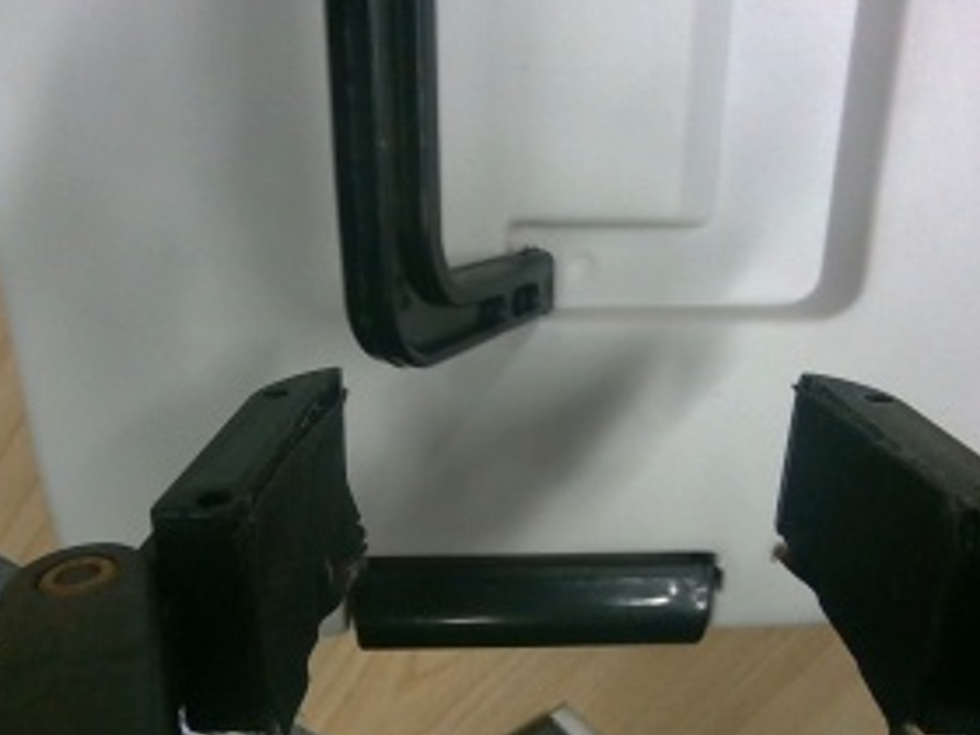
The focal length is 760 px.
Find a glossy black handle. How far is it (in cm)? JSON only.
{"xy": [565, 600], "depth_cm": 13.9}
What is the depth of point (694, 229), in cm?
12.6
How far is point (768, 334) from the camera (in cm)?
12.9
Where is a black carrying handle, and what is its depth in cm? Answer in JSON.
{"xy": [428, 306], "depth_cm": 9.3}
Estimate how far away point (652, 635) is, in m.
0.142
